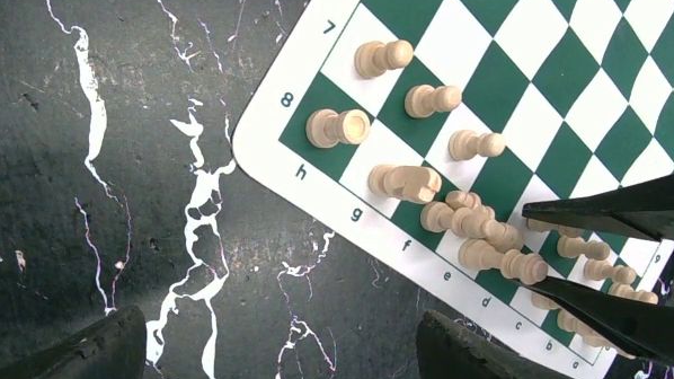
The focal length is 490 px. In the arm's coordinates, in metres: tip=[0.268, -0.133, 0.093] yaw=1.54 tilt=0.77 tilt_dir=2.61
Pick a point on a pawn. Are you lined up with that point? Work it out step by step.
Pawn: at (381, 58)
Where the gripper would land, going straight down: (207, 264)
Error right in the picture ~ 0.074 m
Error up in the picture ~ 0.090 m
Picture right, in the arm's axes = (cos(yaw), sin(yaw)) = (cos(1.54), sin(1.54)) = (0.031, 1.000)
Picture up, in the arm's axes = (-sin(yaw), cos(yaw)) = (-1.000, 0.031)
Move = error right * picture right + error up * picture up = 0.074 * (0.031, 1.000) + 0.090 * (-1.000, 0.031) = (-0.088, 0.077) m
New position = tip + move = (0.268, -0.133) + (-0.088, 0.077) = (0.180, -0.056) m
Distance to move = sqrt((-0.088)**2 + 0.077**2) = 0.117 m
Lined up (within 0.02 m)? 0.117 >= 0.02, so no
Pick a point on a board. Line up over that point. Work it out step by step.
Board: at (613, 75)
Where the gripper would land, going straight down: (207, 264)
Error right in the picture ~ 0.255 m
Error up in the picture ~ 0.097 m
Picture right, in the arm's axes = (cos(yaw), sin(yaw)) = (cos(1.54), sin(1.54)) = (0.031, 1.000)
Picture up, in the arm's axes = (-sin(yaw), cos(yaw)) = (-1.000, 0.031)
Move = error right * picture right + error up * picture up = 0.255 * (0.031, 1.000) + 0.097 * (-1.000, 0.031) = (-0.089, 0.258) m
New position = tip + move = (0.268, -0.133) + (-0.089, 0.258) = (0.179, 0.125) m
Distance to move = sqrt((-0.089)**2 + 0.258**2) = 0.273 m
Lined up before moving (within 0.02 m)? 0.273 >= 0.02, so no
